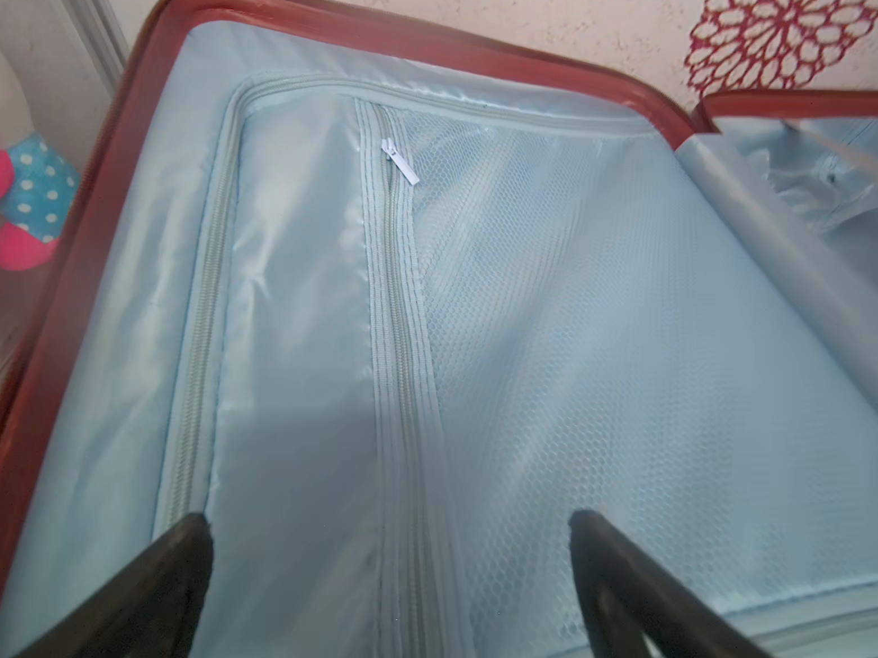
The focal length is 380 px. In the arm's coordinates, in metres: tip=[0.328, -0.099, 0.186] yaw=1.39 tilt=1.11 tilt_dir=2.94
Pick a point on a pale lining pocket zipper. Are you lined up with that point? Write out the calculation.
Pale lining pocket zipper: at (401, 171)
Going straight down, the gripper lands at: (397, 559)
Offset right in the image ≈ 0.001 m
Offset up in the image ≈ 0.174 m
Image right, in the arm's axes = (cos(yaw), sin(yaw)) = (cos(1.39), sin(1.39)) = (0.180, 0.984)
Image up, in the arm's axes = (-sin(yaw), cos(yaw)) = (-0.984, 0.180)
Move = offset right × image right + offset up × image up = 0.001 × (0.180, 0.984) + 0.174 × (-0.984, 0.180) = (-0.171, 0.032) m
New position = tip + move = (0.328, -0.099) + (-0.171, 0.032) = (0.157, -0.067) m
Length of the move = √((-0.171)² + 0.032²) = 0.174 m
Lined up (within 0.02 m)? 0.174 ≥ 0.02, so no
